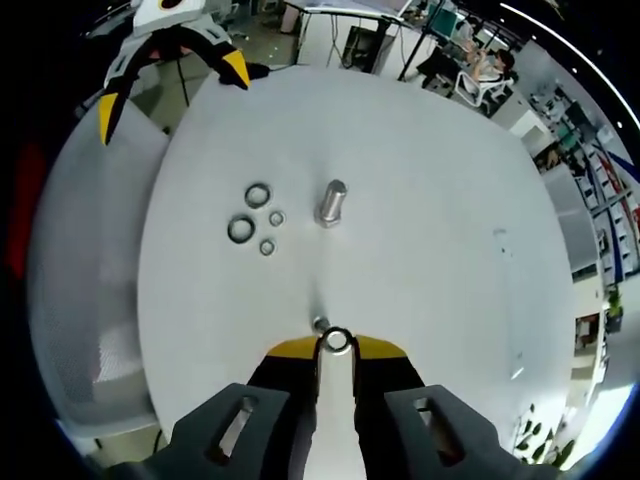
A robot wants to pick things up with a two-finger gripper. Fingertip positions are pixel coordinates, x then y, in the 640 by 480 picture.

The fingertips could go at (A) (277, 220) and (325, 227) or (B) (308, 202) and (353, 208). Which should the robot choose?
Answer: B

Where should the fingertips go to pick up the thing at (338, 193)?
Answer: [[312, 202], [350, 205]]

